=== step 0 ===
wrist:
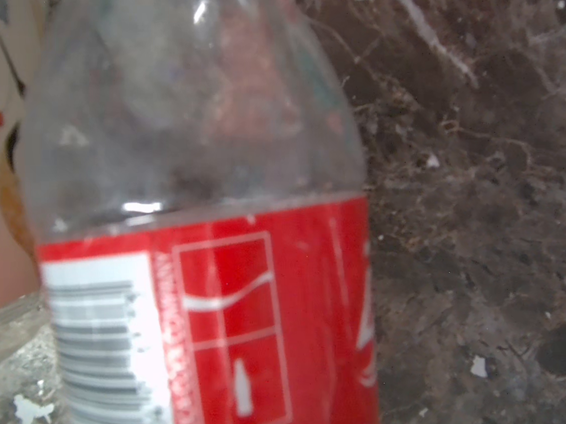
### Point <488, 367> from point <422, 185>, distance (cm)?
6.4 cm.

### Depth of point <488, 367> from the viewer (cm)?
12.2 cm.

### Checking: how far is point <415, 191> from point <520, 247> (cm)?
4.2 cm.

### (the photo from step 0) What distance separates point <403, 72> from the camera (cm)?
11.2 cm.

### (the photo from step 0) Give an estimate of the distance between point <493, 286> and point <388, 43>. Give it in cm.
8.2 cm.

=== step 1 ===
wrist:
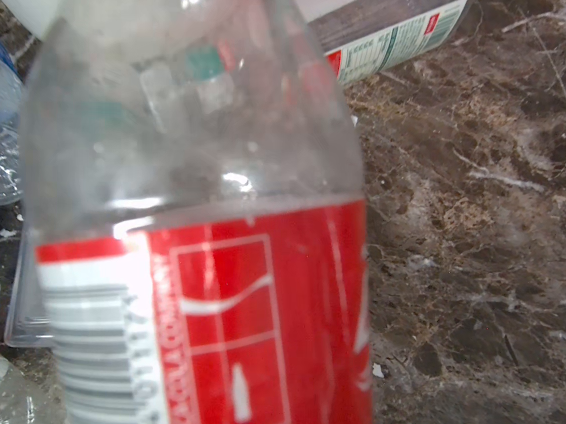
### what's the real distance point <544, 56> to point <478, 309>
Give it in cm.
18.8 cm.

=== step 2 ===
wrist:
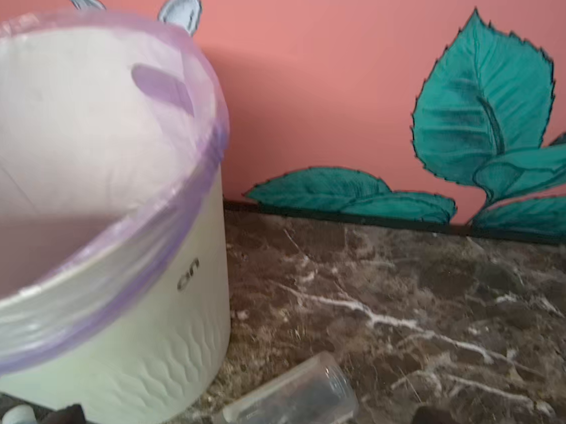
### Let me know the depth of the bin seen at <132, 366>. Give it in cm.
21.8 cm.

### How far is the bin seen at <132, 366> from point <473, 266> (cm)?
46.0 cm.

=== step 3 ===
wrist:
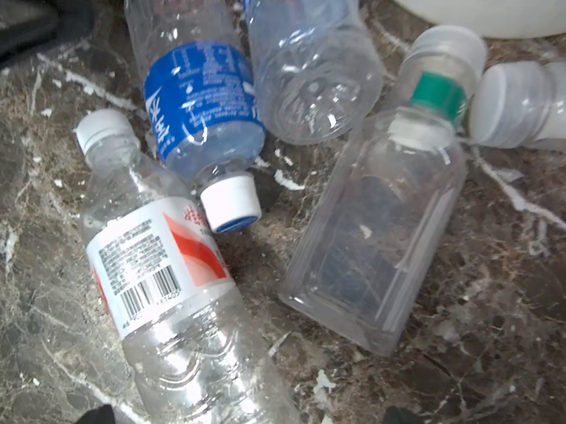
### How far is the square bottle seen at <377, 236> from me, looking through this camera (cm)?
15.9 cm.

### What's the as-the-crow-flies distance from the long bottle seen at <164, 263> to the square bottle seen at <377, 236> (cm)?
9.9 cm.

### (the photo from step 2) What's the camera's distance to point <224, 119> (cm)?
20.4 cm.

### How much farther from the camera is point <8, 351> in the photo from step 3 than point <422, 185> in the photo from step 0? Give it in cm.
8.7 cm.

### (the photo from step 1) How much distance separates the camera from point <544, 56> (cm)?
27.8 cm.

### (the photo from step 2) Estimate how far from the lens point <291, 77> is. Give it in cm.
44.1 cm.

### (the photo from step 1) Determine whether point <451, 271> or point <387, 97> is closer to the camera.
Point <451, 271>.

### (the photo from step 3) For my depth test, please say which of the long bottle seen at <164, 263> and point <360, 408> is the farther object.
Point <360, 408>.

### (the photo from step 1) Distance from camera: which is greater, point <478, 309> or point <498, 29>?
Point <498, 29>.

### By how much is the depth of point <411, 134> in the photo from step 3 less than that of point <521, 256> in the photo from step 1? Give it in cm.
5.7 cm.

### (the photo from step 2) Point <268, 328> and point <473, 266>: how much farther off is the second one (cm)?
7.2 cm.

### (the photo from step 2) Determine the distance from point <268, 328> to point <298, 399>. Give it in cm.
11.4 cm.

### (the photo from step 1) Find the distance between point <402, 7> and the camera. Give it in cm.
21.1 cm.

